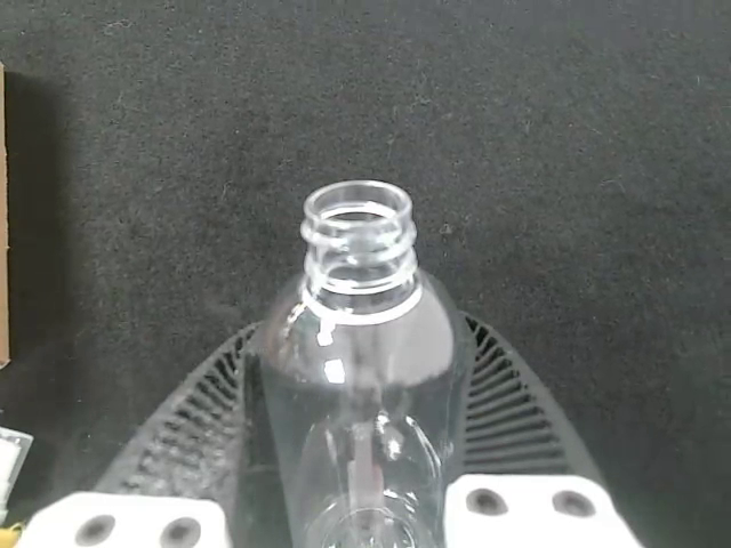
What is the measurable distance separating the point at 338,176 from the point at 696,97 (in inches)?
6.34

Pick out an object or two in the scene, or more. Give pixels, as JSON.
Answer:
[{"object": "uncapped bottle", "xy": [356, 263]}]

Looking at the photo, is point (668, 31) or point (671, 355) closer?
point (671, 355)

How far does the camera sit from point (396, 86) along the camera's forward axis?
24.1 centimetres

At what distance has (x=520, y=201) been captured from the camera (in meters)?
0.216

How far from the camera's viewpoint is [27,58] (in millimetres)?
261

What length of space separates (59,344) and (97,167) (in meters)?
0.081

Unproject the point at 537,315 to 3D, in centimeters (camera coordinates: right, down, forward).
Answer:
(6.8, 1.8, 19.8)

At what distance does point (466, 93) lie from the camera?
0.237m

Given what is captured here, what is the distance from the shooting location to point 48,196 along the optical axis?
230 millimetres

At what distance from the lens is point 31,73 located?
25.7cm

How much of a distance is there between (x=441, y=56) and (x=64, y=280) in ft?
0.637

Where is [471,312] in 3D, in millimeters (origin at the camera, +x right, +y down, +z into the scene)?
(43, 17, 200)

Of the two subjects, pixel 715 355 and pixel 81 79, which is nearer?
pixel 715 355

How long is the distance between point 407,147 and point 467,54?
0.192 ft

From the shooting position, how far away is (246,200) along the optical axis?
22.4 centimetres

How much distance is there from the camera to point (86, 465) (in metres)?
0.188
